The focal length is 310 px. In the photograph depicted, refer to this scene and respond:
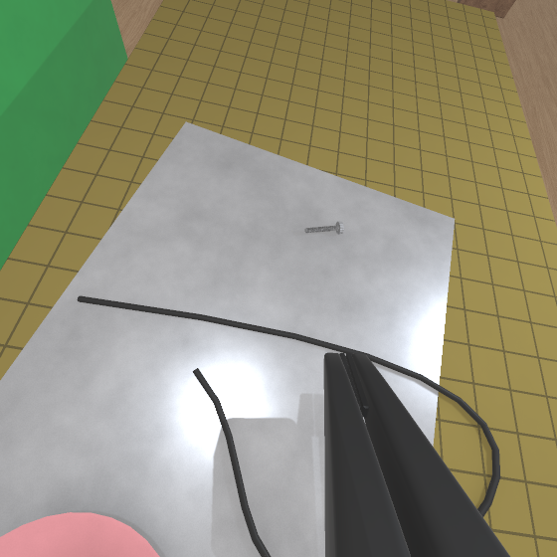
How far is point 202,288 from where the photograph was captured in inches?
12.18

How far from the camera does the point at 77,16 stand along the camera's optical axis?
642 mm

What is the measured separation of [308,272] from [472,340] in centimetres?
18.8

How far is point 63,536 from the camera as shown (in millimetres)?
209

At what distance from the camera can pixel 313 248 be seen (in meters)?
0.347

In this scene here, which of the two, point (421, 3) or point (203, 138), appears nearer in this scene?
point (203, 138)

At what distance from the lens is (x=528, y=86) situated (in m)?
2.088

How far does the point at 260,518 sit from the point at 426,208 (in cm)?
37.6

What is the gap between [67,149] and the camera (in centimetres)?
68.8

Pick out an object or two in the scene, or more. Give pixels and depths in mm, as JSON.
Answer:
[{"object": "bolt", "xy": [328, 228], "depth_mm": 349}]

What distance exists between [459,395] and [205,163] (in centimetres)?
37.5

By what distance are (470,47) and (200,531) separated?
82.3cm

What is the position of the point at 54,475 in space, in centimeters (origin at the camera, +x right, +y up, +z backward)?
(-16.9, -14.9, -23.3)

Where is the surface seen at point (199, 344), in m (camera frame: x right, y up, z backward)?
(-0.073, -0.061, -0.287)

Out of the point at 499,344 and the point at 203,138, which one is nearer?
the point at 499,344

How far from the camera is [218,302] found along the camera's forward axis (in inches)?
12.03

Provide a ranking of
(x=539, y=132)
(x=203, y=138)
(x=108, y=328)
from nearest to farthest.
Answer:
(x=108, y=328), (x=203, y=138), (x=539, y=132)

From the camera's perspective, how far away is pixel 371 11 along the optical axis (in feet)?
1.903
